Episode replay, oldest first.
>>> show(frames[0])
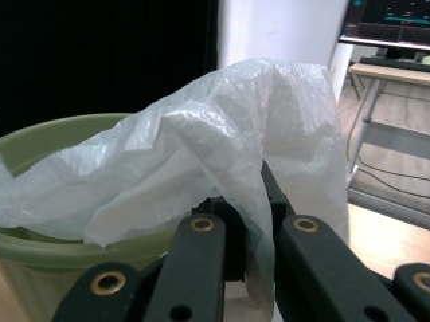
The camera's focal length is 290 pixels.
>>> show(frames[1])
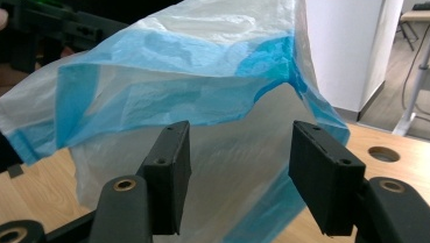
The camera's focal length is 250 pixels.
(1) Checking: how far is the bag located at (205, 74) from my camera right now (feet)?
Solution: 0.5 ft
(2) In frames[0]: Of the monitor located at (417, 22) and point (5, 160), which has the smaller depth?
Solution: Point (5, 160)
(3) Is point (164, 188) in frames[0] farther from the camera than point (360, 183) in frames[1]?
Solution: Yes
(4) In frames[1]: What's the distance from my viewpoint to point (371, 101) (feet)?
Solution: 6.5 ft
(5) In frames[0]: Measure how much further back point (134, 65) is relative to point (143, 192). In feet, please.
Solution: 4.8 ft
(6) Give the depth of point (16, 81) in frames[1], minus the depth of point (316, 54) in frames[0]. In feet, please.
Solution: -4.8 ft
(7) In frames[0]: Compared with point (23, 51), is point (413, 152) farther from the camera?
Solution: Yes
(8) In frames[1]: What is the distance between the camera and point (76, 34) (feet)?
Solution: 0.5 ft
